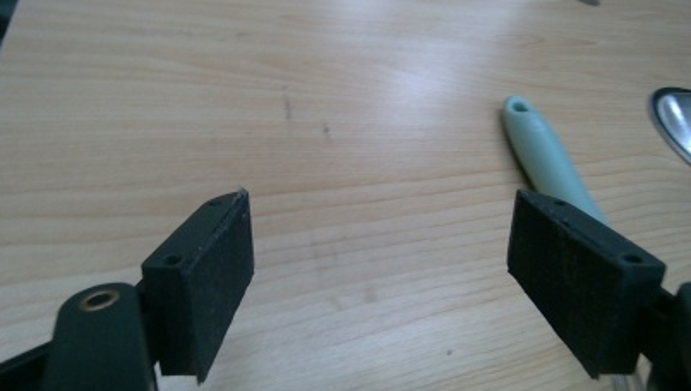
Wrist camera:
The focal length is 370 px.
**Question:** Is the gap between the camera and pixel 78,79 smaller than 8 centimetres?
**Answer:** No.

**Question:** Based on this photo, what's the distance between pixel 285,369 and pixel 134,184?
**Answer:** The Euclidean distance from pixel 285,369 to pixel 134,184 measures 10.8 centimetres.

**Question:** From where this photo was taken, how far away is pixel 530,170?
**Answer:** From the viewpoint of this photo, pixel 530,170 is 22.4 centimetres away.

